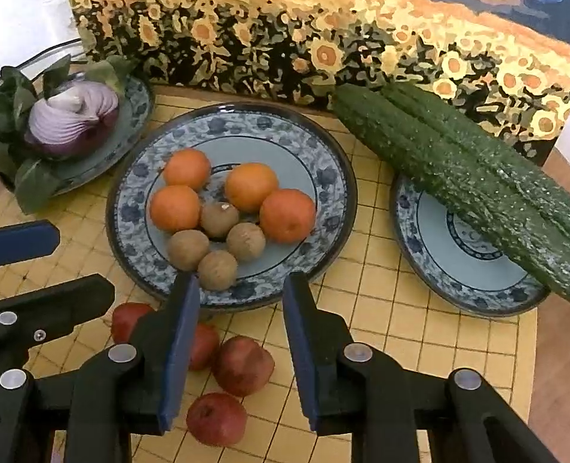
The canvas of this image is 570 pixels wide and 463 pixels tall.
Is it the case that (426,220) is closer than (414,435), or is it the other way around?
(414,435)

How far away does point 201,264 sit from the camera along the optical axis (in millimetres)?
214

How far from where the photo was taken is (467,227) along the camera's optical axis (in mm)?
243

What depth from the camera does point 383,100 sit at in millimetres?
236

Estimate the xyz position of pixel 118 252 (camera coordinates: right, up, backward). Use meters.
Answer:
(-0.109, -0.016, -0.223)

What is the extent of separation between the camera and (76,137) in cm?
24.7

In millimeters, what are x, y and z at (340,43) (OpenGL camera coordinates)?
(47, 145, -259)

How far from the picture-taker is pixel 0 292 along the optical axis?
226mm

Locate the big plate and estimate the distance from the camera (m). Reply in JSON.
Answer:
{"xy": [320, 153], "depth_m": 0.270}

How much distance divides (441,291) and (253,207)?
0.132 meters

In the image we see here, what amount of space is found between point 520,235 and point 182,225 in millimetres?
212

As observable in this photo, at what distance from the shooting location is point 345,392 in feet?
0.251

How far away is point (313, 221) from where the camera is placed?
0.227 metres

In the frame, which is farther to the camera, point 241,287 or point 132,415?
point 241,287

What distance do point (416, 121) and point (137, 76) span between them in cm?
26.9

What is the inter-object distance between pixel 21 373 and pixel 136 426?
0.029m

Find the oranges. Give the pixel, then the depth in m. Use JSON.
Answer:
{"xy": [287, 215], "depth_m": 0.219}

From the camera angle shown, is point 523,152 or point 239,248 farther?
point 523,152

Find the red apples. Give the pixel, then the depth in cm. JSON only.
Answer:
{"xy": [242, 365], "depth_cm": 18.0}

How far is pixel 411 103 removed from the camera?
247 mm
